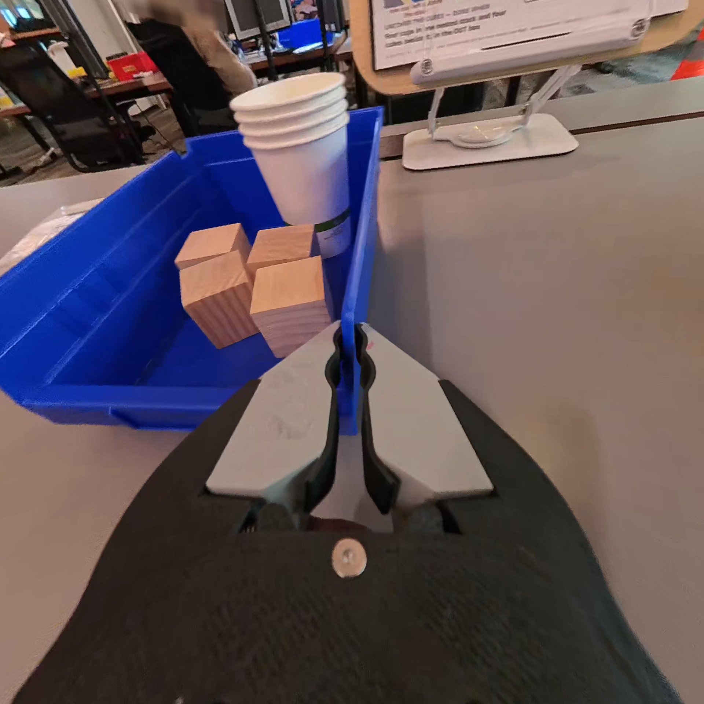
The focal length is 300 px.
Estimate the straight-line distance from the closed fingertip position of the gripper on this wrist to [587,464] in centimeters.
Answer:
14.6

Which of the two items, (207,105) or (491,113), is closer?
(491,113)

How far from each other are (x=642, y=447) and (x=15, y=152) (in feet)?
24.370

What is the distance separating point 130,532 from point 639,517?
202 mm

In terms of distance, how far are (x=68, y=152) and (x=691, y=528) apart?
334.2 cm

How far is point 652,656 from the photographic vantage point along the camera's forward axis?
0.371 ft

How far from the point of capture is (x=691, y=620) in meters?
0.117

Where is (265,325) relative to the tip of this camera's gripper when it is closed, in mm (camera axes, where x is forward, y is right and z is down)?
(42, -57, -3)

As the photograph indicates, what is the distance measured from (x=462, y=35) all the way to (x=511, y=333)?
316 millimetres

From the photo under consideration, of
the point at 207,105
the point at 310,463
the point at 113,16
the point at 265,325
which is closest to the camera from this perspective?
the point at 310,463

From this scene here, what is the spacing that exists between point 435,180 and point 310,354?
38.8 cm

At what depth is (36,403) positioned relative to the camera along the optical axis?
16.6 centimetres

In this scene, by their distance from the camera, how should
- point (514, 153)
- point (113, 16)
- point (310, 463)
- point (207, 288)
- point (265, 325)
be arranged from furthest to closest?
point (113, 16) → point (514, 153) → point (207, 288) → point (265, 325) → point (310, 463)

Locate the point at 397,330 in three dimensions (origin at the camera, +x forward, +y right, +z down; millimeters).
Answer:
(238, 37, -17)

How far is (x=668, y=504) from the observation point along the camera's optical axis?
5.55 inches

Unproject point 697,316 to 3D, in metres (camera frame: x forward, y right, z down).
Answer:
(0.202, 0.237, -0.024)

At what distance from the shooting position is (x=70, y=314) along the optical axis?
0.200 m

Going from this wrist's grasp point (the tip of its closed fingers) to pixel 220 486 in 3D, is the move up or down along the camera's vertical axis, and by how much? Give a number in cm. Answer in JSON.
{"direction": "down", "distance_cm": 4.4}

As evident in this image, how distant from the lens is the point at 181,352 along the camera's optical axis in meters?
0.253

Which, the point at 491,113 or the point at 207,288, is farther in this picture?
the point at 491,113

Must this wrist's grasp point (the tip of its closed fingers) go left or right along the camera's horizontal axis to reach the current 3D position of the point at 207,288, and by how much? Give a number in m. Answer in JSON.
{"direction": "left", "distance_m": 0.105}

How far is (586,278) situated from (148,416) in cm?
32.8

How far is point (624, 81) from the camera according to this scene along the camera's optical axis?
8.961ft

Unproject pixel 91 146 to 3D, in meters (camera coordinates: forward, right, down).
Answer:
(2.088, -1.842, -1.456)

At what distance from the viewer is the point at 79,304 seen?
206mm

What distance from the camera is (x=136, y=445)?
208 millimetres
